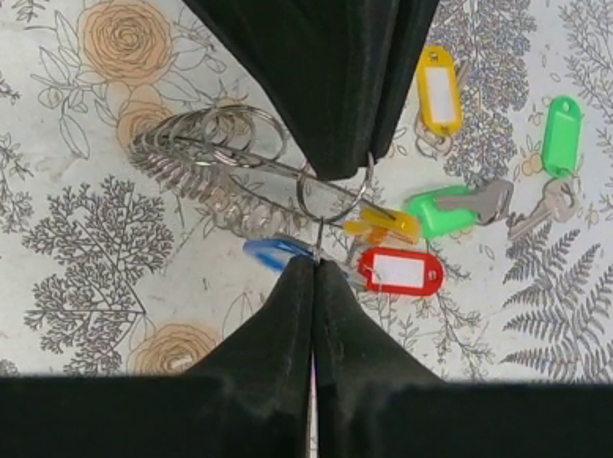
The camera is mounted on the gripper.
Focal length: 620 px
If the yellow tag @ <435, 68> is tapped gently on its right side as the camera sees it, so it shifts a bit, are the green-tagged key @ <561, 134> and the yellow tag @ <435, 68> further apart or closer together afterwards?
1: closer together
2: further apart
2
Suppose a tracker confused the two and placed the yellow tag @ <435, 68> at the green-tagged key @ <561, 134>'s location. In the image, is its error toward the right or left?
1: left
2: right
2
